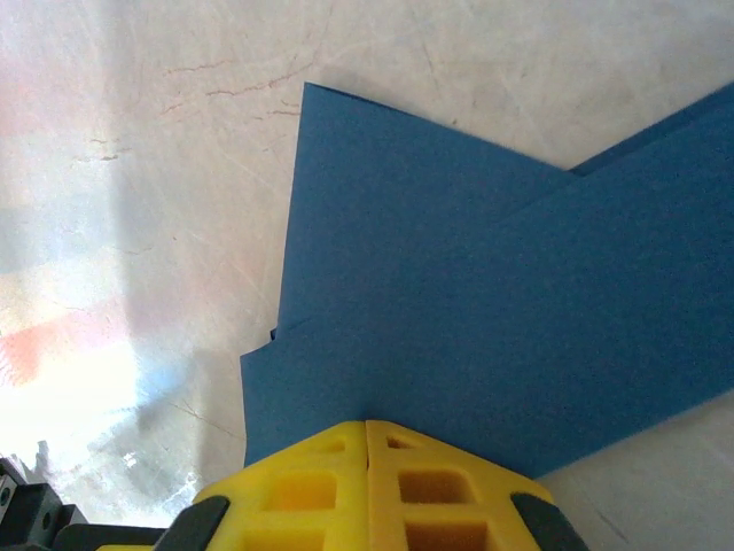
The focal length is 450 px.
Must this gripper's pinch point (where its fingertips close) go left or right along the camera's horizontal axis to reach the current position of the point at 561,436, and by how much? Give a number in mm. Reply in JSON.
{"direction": "right", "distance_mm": 28}

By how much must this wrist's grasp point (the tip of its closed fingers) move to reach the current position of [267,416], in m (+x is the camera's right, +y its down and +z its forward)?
(-0.025, -0.001, 0.019)

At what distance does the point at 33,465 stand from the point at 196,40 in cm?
41.1

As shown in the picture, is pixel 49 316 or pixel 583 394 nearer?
pixel 583 394

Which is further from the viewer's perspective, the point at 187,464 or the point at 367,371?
the point at 187,464

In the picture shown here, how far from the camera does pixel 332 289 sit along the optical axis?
0.279 feet

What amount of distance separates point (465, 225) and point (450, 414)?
3.3 cm

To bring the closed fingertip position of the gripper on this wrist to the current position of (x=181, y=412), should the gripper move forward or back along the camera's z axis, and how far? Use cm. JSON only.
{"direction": "forward", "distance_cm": 5.6}

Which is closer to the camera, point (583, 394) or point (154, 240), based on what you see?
point (583, 394)

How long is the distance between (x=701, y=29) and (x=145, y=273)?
0.132 m

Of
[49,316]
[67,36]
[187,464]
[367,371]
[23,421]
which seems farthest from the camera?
[23,421]

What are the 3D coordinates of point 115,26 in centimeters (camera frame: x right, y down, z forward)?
(-5.5, -5.6, 9.9)

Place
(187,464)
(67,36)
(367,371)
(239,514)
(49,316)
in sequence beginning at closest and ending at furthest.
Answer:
(239,514) < (367,371) < (67,36) < (187,464) < (49,316)

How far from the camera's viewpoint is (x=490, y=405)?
7.1cm

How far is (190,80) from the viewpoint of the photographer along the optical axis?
0.296 ft

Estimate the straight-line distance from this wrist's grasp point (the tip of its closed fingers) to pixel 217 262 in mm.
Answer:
54

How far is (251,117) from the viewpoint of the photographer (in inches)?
3.28

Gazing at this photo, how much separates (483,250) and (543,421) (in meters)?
0.027

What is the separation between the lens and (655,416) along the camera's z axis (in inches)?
2.22

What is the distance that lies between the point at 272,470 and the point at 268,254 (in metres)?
0.042

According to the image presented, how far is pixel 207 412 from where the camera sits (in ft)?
0.447

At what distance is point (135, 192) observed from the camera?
0.388ft

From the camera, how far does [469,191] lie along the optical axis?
62mm

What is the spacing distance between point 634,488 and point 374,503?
0.037 metres

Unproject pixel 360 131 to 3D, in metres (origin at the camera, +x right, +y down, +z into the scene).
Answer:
(0.000, -0.022, 0.069)

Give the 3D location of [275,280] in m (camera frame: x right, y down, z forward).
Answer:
(-0.018, 0.001, 0.095)

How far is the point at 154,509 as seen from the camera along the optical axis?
20.3 cm
